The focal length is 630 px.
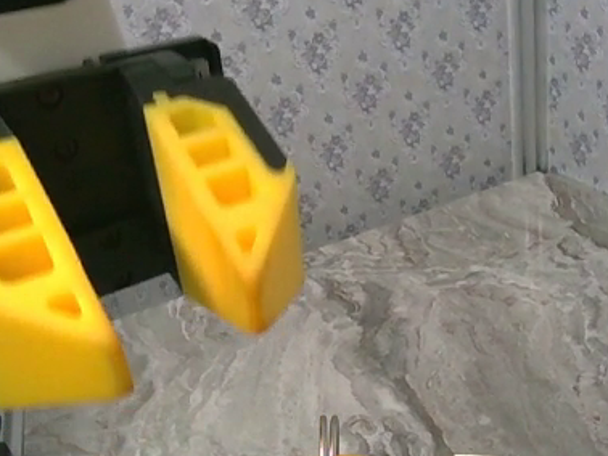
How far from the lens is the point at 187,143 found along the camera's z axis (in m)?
0.15

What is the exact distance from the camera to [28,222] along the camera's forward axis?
0.440 feet

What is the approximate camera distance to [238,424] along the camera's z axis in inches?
21.33

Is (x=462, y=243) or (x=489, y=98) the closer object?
(x=462, y=243)

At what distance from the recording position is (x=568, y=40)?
0.81m

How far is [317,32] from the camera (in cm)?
76.2

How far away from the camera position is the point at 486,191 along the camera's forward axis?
2.809 feet

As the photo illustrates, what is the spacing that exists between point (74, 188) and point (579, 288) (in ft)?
1.85

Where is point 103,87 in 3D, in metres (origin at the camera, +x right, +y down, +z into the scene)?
(-0.053, -0.038, 0.171)

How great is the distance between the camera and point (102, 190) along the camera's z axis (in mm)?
183

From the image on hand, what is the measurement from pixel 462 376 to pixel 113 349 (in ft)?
1.56

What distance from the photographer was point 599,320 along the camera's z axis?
57.2 cm

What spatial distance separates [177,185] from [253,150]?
0.02 m

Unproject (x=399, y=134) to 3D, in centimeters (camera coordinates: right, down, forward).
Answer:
(12.9, -12.6, 85.1)

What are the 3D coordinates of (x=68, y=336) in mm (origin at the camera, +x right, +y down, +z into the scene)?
(-42, 20, 113)

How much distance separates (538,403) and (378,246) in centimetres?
32.1

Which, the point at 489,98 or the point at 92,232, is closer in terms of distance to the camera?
the point at 92,232

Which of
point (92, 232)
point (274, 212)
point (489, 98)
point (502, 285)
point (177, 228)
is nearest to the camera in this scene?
point (274, 212)

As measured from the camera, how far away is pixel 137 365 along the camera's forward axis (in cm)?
65.0

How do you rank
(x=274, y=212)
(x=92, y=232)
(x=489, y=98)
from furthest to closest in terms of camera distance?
(x=489, y=98)
(x=92, y=232)
(x=274, y=212)

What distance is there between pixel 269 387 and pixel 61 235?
1.555 ft

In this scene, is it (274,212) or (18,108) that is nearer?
(274,212)
